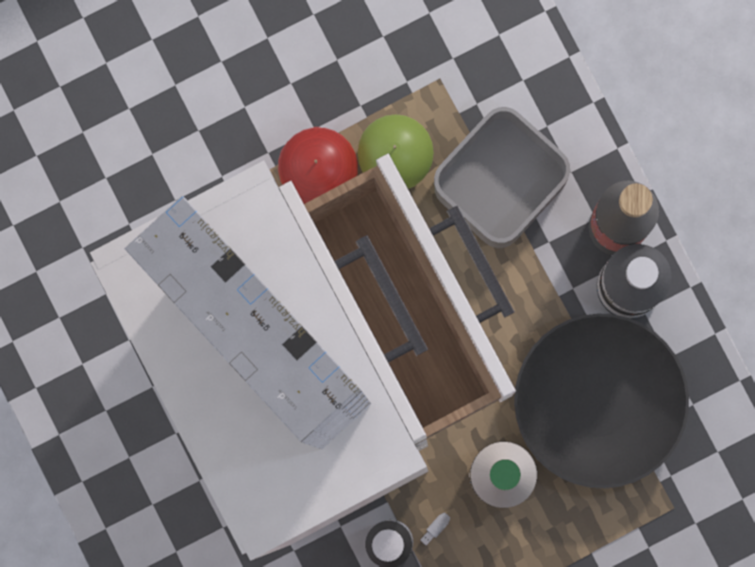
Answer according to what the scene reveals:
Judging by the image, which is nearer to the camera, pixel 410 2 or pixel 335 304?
pixel 335 304

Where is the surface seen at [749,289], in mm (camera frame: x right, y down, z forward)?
(525, 9, 3286)

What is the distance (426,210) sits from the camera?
7.961ft

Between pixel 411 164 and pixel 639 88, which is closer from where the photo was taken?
pixel 411 164

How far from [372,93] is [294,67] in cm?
8.6

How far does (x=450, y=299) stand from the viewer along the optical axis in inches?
79.95

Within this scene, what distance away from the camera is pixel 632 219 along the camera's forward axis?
7.306ft

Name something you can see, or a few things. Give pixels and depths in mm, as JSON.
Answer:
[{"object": "bowl", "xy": [601, 401], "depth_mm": 2401}]

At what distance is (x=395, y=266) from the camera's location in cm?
214.3

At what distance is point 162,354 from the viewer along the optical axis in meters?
1.883

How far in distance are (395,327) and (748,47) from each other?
1338mm

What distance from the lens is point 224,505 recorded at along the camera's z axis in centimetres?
187.1

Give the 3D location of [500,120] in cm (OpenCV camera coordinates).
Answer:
(12.8, -17.0, 243.0)

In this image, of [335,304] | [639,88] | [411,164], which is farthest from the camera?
[639,88]

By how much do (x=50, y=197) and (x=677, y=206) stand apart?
1151 millimetres

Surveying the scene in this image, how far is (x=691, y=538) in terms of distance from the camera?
2392 millimetres

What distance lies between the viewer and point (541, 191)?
242.2 cm

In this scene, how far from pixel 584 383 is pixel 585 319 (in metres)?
0.073
